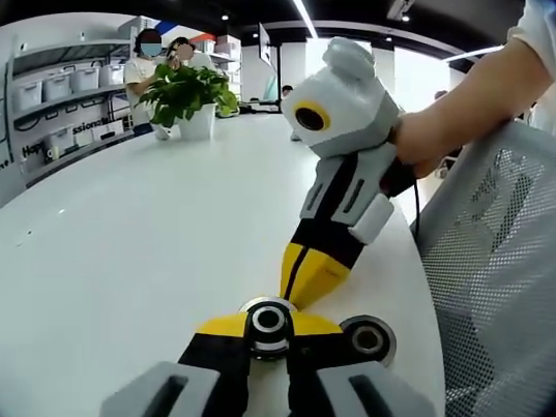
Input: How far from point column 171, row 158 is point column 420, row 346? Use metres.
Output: approximately 0.608 m
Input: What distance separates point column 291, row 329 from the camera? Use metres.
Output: approximately 0.097 m
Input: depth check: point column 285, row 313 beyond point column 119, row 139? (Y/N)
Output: N
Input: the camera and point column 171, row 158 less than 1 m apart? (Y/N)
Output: Y
